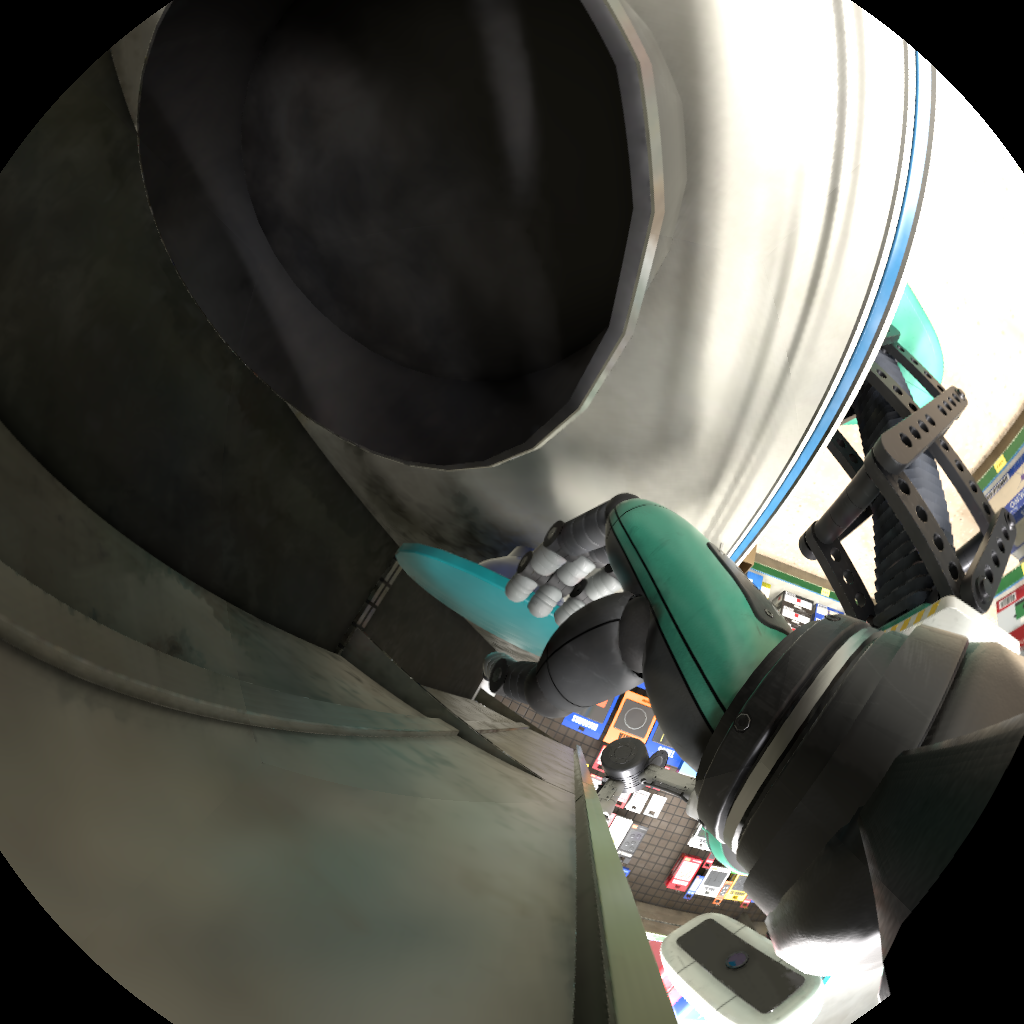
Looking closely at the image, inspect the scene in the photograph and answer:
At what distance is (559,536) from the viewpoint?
0.563 ft

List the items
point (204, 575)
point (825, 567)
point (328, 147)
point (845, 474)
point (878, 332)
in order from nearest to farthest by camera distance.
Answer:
point (878, 332) → point (328, 147) → point (204, 575) → point (825, 567) → point (845, 474)

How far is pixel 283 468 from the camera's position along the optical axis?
0.407 metres

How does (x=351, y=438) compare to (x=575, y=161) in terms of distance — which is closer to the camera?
(x=575, y=161)

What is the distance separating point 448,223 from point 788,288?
12.9 cm

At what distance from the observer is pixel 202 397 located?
0.277 meters

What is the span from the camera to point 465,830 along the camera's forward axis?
0.179 m

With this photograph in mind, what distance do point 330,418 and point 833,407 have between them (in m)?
0.244

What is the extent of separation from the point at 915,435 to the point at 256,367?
720 mm

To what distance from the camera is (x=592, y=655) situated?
0.094 m

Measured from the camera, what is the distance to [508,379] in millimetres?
181

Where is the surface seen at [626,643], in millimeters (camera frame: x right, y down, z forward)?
(30, 34, 90)

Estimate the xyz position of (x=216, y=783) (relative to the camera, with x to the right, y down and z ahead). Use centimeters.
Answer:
(-11.7, 10.8, 8.4)

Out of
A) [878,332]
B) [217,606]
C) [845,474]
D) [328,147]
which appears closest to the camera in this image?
[878,332]

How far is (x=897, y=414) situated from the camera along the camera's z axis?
0.375m

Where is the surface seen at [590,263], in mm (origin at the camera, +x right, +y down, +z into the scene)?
(28, -88, 109)

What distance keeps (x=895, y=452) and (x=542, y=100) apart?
1.640 feet

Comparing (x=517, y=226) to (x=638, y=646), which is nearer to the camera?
(x=638, y=646)

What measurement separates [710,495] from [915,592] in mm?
415

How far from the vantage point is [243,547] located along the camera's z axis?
0.380m

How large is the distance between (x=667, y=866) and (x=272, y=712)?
2.223 metres

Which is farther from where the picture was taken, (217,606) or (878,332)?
(217,606)

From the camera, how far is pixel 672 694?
2.73 inches
